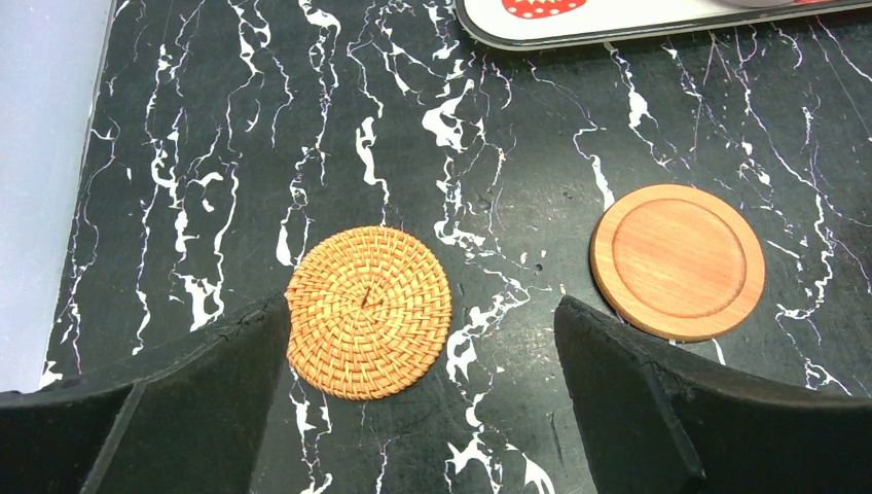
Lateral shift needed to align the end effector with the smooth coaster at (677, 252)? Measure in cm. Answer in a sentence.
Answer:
Seen from the wrist camera, the smooth coaster at (677, 252) is offset from the fingertips by 13.9 cm right.
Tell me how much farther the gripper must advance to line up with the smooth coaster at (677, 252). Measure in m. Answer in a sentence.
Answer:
For the fingertips to be even with the smooth coaster at (677, 252), the arm must advance 0.073 m.
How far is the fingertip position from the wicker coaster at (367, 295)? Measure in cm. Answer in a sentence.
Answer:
Measured from the fingertips, the wicker coaster at (367, 295) is 10.7 cm away.
